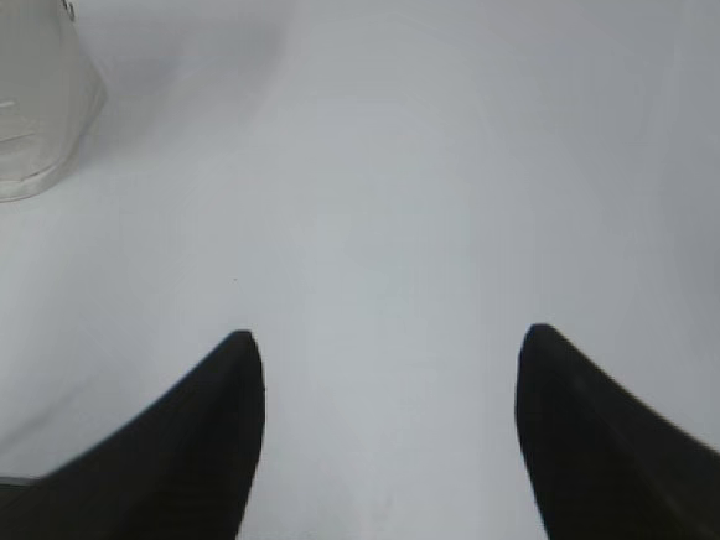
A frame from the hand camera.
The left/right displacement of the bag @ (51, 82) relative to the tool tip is 184 mm left.
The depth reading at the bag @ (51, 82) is 340 mm.
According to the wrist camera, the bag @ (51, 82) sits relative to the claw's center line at 18 mm up.
